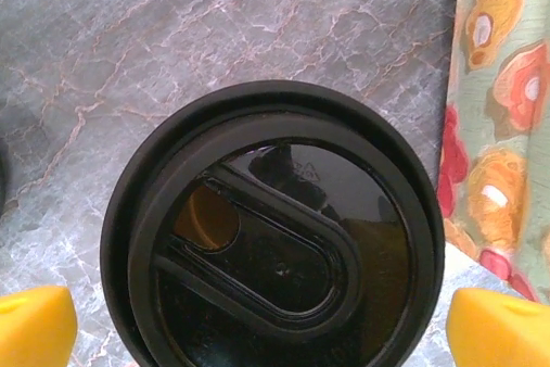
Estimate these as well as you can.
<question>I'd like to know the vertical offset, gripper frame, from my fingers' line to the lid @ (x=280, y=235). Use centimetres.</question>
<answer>1.1 up</answer>
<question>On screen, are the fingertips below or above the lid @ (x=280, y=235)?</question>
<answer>below</answer>
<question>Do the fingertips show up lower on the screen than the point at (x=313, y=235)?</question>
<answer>yes</answer>
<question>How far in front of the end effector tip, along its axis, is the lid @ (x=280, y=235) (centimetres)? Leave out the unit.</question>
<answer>1.2</answer>
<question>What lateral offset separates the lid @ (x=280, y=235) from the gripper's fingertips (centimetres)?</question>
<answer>0.5 right</answer>
